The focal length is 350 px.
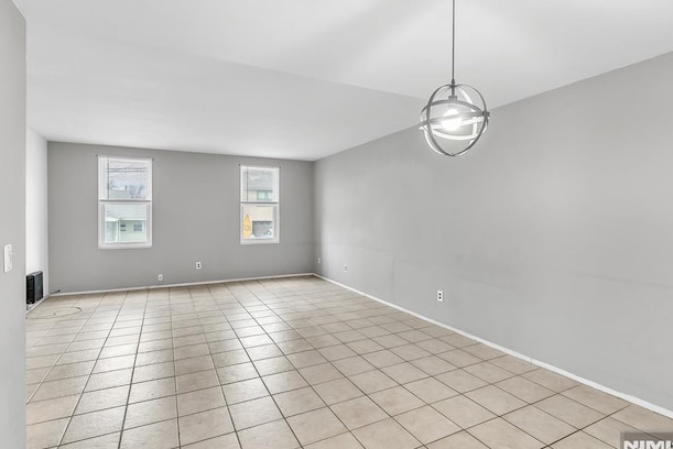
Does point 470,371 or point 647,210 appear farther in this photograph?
point 470,371

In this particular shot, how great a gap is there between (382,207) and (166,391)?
3.56 metres

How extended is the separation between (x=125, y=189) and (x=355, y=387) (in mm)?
5312

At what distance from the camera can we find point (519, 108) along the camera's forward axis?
3.31 metres

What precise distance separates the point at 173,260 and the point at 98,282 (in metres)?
1.16

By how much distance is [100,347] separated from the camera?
349 cm

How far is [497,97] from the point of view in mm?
3265

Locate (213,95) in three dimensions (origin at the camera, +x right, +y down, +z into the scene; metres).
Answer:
(-1.17, -1.23, 3.37)

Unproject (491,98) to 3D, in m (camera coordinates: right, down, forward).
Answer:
(1.45, -1.18, 3.30)

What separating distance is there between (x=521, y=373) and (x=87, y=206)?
6.40m

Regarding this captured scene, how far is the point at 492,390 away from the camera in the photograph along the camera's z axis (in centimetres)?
267

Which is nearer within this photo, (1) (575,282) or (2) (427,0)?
(2) (427,0)

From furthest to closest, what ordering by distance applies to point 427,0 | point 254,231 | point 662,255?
point 254,231
point 662,255
point 427,0

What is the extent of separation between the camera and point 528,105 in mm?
3228

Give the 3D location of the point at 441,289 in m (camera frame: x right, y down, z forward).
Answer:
(1.24, 0.78, 4.16)

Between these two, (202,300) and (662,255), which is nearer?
(662,255)

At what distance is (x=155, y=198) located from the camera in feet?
20.2

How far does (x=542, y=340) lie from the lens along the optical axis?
3.09 metres

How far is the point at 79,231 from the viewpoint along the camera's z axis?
5.67 m

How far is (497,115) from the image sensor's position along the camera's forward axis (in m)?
3.52

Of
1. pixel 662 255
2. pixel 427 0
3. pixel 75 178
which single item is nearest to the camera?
pixel 427 0

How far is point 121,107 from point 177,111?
55cm

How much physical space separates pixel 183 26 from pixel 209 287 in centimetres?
489
